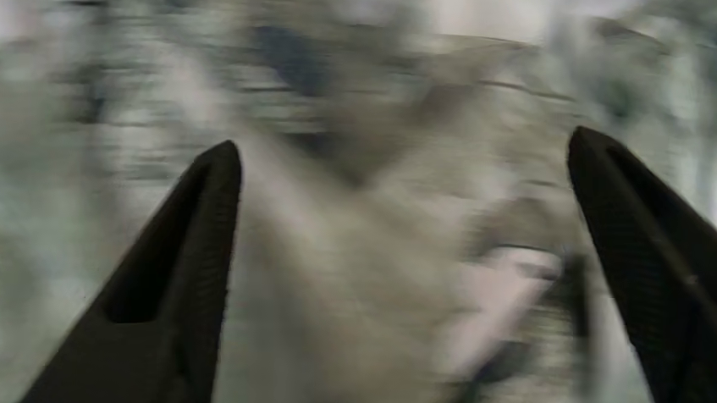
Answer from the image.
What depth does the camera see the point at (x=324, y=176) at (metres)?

0.177

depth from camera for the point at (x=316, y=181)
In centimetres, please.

17.6

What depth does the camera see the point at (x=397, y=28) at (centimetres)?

19.9

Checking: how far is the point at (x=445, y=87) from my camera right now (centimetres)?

19.7

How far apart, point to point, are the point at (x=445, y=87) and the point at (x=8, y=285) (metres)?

0.150

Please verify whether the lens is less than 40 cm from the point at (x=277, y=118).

Yes

